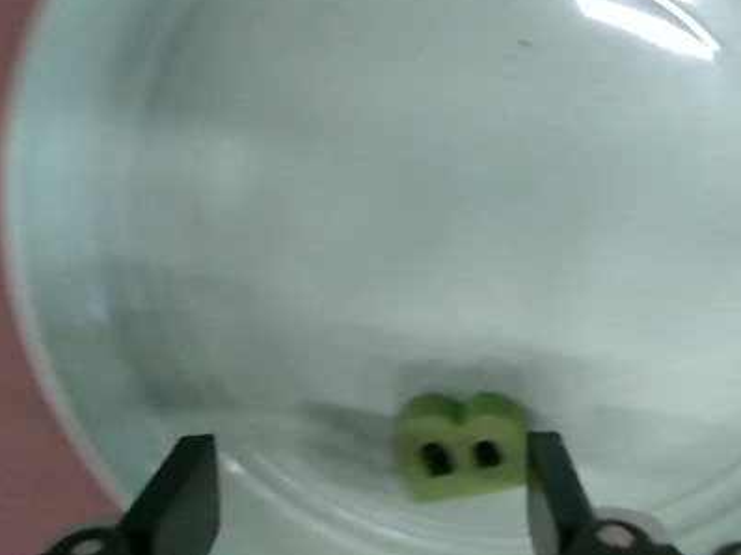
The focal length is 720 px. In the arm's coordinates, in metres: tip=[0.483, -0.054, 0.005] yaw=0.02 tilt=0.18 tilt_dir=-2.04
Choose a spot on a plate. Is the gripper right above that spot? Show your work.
Plate: at (565, 79)
Going straight down, the gripper lands at: (375, 438)
Error right in the picture ≈ 0.041 m
Error up in the picture ≈ 0.085 m
Picture right, in the arm's axes = (cos(yaw), sin(yaw)) = (cos(0.02), sin(0.02)) = (1.000, 0.020)
Picture up, in the arm's axes = (-sin(yaw), cos(yaw)) = (-0.020, 1.000)
Move = error right · picture right + error up · picture up = 0.041 · (1.000, 0.020) + 0.085 · (-0.020, 1.000) = (0.039, 0.086) m
Target = tip + move = (0.483, -0.054) + (0.039, 0.086) = (0.522, 0.032) m
Length of the move = √(0.039² + 0.086²) = 0.094 m
Lined up (within 0.02 m)? 0.094 ≥ 0.02, so no
